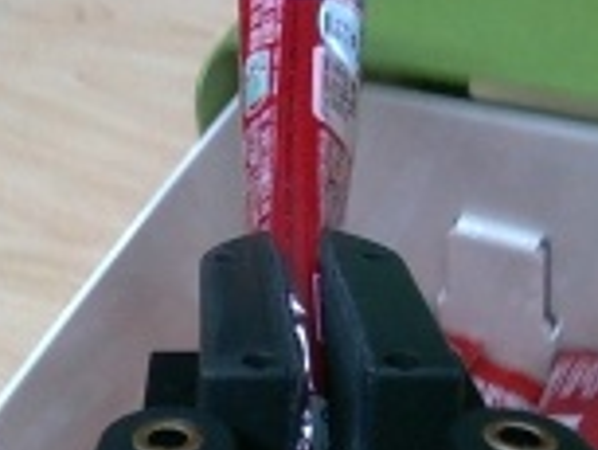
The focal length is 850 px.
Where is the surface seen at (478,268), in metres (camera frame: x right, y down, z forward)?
(0.048, 0.012, 0.235)

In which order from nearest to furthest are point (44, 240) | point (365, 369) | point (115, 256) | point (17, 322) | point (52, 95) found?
point (365, 369) < point (115, 256) < point (17, 322) < point (44, 240) < point (52, 95)

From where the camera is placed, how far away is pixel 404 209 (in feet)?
0.776

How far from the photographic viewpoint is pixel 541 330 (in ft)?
0.787

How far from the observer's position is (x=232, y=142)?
0.220m

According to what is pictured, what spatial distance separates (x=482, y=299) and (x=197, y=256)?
8.2cm

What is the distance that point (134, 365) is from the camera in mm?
205

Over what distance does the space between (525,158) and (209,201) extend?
3.02 inches

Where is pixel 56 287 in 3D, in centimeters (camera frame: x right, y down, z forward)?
(-10.1, 2.6, 34.6)

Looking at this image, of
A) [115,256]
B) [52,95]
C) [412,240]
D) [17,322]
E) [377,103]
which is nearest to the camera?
[115,256]

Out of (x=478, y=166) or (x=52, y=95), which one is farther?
(x=52, y=95)

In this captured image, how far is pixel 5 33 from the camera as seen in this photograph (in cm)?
49.0

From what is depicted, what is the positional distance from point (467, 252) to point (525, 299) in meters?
0.020

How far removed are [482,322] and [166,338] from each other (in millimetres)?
93

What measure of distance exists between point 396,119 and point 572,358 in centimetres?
8.2

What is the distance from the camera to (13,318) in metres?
0.338

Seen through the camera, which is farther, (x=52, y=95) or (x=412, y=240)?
(x=52, y=95)

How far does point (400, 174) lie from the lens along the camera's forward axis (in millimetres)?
228

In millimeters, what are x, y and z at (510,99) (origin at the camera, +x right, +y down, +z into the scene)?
(46, -27, 195)

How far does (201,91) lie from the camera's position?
0.705ft

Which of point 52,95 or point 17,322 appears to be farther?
point 52,95

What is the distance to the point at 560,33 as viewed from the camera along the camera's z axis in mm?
200

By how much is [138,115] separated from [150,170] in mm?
41
